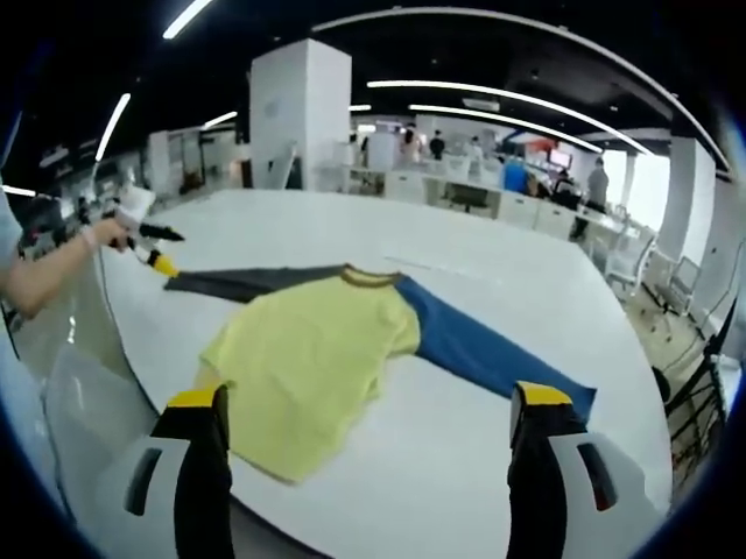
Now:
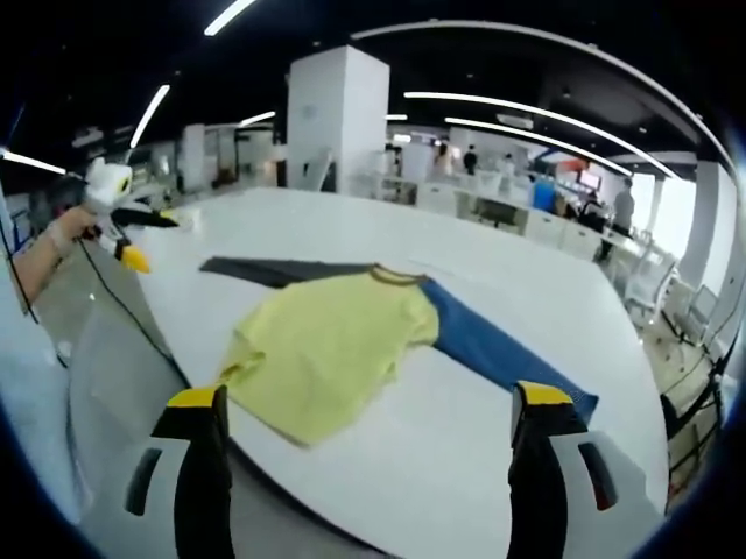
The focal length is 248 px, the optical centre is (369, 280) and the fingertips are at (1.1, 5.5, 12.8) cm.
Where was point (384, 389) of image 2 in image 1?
[368, 408]
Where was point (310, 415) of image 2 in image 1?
[293, 447]
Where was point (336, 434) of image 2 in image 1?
[322, 467]
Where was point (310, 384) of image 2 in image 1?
[289, 413]
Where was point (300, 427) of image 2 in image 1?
[284, 463]
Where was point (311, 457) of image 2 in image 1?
[299, 492]
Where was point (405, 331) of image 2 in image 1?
[384, 340]
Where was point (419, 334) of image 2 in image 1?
[400, 342]
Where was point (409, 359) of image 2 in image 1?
[392, 371]
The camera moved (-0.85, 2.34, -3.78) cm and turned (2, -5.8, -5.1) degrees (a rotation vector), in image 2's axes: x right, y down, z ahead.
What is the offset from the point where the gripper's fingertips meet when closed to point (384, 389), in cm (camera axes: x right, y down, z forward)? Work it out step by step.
In image 1: (368, 408)
Lens distortion: too large to triangulate
Estimated depth ≈ 30.4 cm
Right of the camera ≈ 2.1 cm
Down from the camera ≈ 14.4 cm
From the fingertips = (right, down, depth) - fingertips = (2.1, 14.4, 30.4) - (1.1, 5.5, 12.8) = (1.0, 8.9, 17.6) cm
Between the fingers? no
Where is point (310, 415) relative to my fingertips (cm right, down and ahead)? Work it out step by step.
In image 1: (293, 447)
Lens distortion: too large to triangulate
Estimated depth ≈ 25.4 cm
Right of the camera ≈ -6.8 cm
Down from the camera ≈ 15.9 cm
From the fingertips = (right, down, depth) - fingertips = (-6.8, 15.9, 25.4) - (1.1, 5.5, 12.8) = (-7.9, 10.4, 12.6) cm
Between the fingers? no
